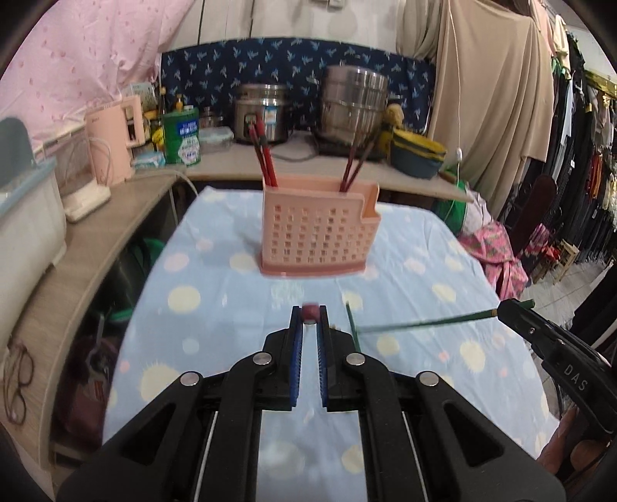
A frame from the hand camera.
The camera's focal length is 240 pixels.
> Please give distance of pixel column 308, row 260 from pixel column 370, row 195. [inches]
approx. 6.0 in
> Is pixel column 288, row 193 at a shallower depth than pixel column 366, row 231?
yep
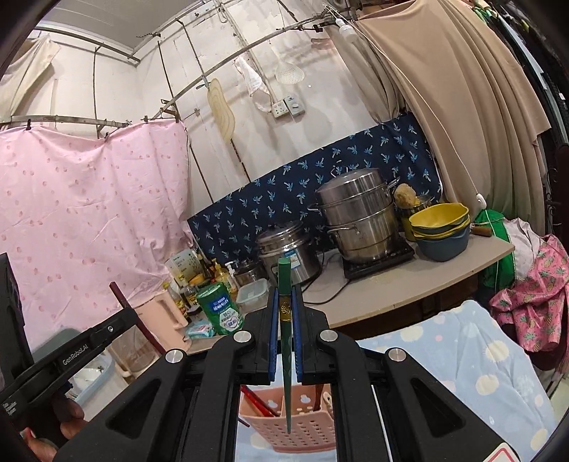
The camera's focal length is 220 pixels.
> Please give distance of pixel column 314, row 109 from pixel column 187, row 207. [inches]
approx. 38.3 in
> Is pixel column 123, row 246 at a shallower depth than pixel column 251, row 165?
yep
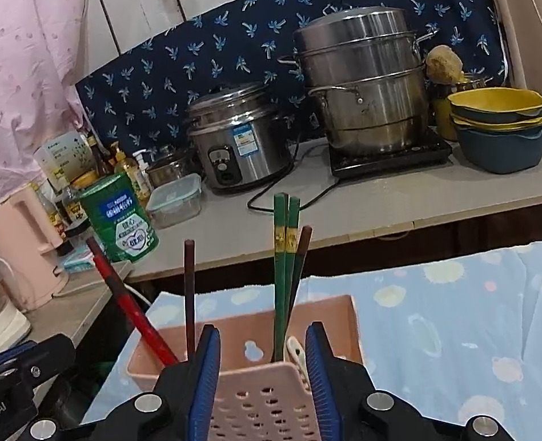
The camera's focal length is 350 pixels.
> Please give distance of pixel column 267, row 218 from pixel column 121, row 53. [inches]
approx. 36.4 in
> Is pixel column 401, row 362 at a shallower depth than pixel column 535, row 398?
nope
